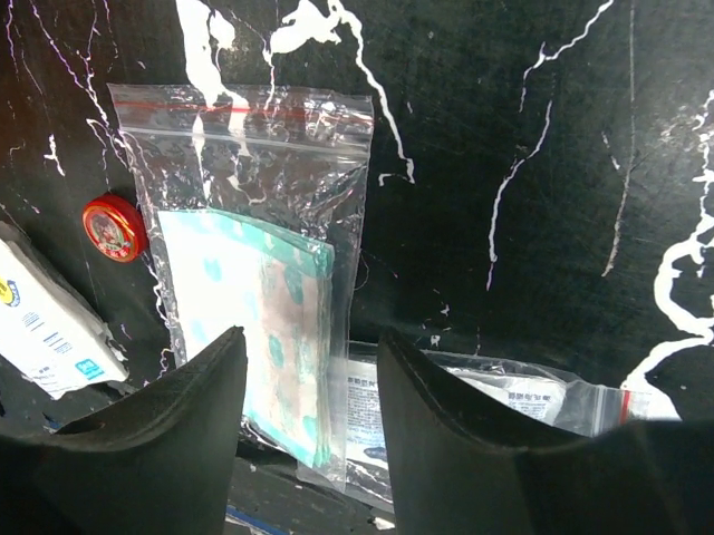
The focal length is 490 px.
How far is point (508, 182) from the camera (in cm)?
12.1
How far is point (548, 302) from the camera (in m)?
0.135
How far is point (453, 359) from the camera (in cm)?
15.9
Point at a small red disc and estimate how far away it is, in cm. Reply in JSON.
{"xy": [113, 223], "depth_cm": 17.6}
